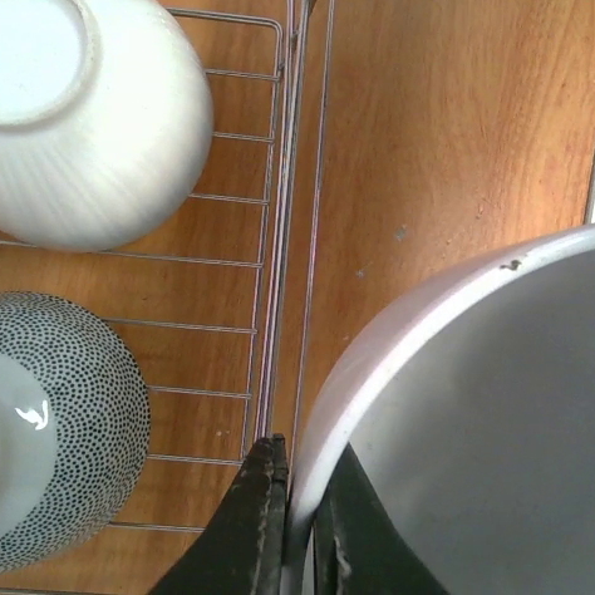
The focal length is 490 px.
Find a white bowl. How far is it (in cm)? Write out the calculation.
Location: (24, 399)
Edges: (25, 293), (25, 564)
Size in pixels = 564 - 293 = 271 px
True size ≈ 10.3 cm
Distance = focal length · true size / size in pixels = 490 · 10.3 / 271 = 18.6 cm
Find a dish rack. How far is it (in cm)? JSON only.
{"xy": [192, 294], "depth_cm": 24.8}
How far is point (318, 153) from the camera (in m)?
0.26
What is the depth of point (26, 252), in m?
0.24
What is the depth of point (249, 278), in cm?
25.0
